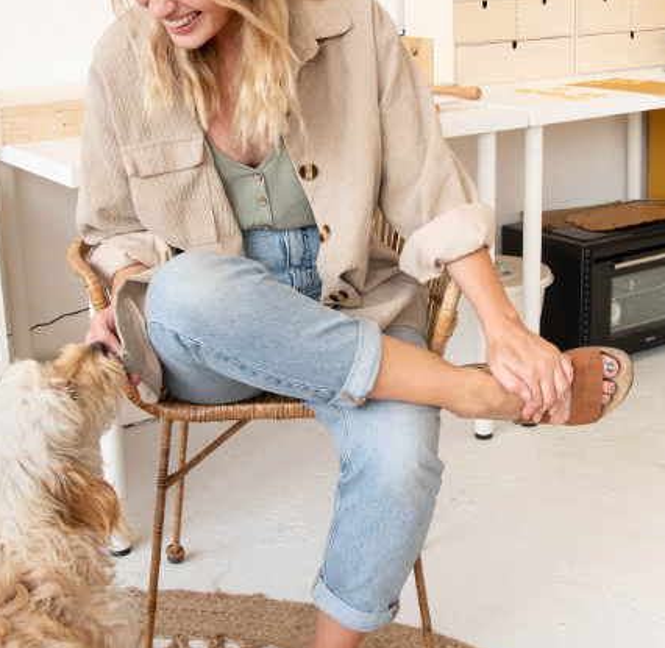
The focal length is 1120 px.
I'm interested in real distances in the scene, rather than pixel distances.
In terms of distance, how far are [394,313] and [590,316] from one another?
1.42m

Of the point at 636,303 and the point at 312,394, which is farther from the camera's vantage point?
the point at 636,303

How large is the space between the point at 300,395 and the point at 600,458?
3.96ft

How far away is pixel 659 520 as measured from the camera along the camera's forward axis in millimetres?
2180

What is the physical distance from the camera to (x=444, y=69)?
2882 millimetres

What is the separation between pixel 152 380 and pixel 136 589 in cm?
59

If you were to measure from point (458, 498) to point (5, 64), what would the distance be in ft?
4.50

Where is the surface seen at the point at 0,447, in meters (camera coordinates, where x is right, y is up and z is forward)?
(-0.35, -0.13, 1.20)

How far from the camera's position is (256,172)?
1.63m

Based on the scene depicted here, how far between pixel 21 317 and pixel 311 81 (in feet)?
3.94

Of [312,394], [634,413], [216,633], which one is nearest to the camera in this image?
[312,394]

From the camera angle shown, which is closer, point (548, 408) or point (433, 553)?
point (548, 408)

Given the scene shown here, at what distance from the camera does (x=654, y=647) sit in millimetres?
1779

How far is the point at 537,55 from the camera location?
3.05m

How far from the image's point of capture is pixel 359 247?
5.24 ft

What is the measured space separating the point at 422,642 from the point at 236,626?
1.00 ft

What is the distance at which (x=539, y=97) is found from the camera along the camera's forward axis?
2.68 metres

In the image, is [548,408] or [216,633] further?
[216,633]

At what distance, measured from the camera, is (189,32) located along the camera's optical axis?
150 centimetres

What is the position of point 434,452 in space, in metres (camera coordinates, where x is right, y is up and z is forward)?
(0.13, -0.16, 1.45)

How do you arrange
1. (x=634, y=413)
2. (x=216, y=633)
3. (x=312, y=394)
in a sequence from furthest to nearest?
(x=634, y=413) > (x=216, y=633) > (x=312, y=394)

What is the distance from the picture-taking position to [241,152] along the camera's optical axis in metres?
1.65

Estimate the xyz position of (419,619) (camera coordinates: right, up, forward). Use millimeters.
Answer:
(144, -489, 1887)
